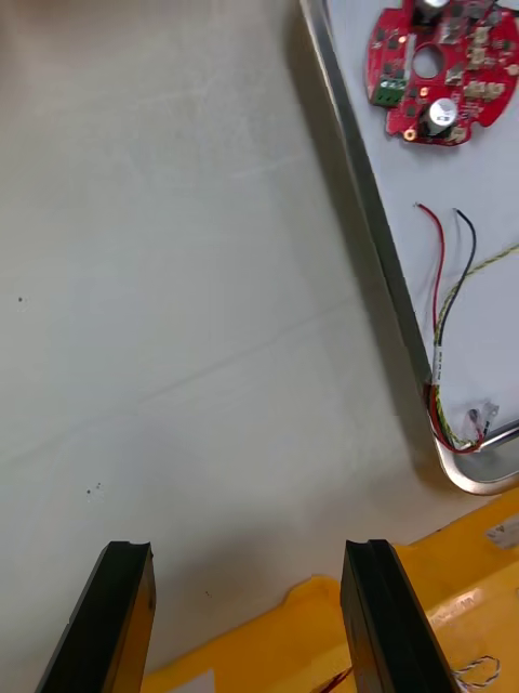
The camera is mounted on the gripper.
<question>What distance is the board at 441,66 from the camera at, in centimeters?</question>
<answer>25.2 centimeters</answer>
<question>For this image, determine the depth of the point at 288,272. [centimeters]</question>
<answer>26.5 centimeters</answer>
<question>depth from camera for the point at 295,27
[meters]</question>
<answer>0.244 meters</answer>
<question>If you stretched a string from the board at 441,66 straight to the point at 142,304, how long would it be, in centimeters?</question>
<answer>22.8 centimeters</answer>
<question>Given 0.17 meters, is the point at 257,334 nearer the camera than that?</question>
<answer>No</answer>
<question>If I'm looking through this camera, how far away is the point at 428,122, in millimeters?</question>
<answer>240 millimeters</answer>
